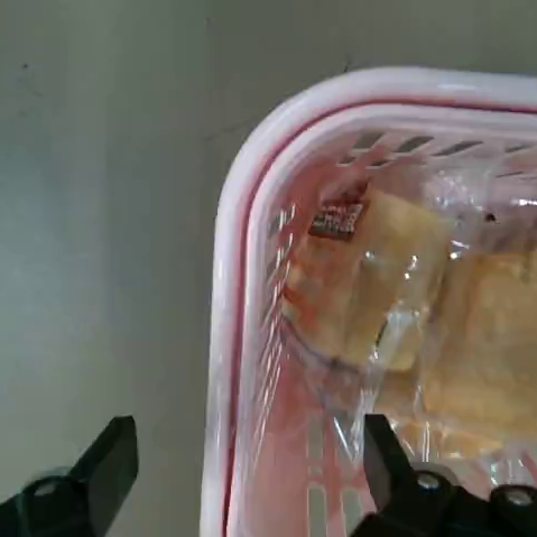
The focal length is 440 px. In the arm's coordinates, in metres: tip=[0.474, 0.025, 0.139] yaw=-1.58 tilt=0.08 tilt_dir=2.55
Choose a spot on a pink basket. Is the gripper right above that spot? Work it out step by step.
Pink basket: at (361, 122)
Spot straight below the gripper: (253, 423)
Gap right in the picture: about 0.033 m
Gap up in the picture: about 0.099 m
Picture right, in the arm's axes = (cos(yaw), sin(yaw)) = (cos(-1.58), sin(-1.58)) = (-0.009, -1.000)
Picture up, in the arm's axes = (-sin(yaw), cos(yaw)) = (1.000, -0.009)
Move = gap right * picture right + gap up * picture up = 0.033 * (-0.009, -1.000) + 0.099 * (1.000, -0.009) = (0.099, -0.034) m
Target = tip + move = (0.474, 0.025) + (0.099, -0.034) = (0.573, -0.009) m
Distance to move = sqrt(0.099^2 + (-0.034)^2) = 0.105 m
Lined up (within 0.02 m)? 0.105 >= 0.02, so no
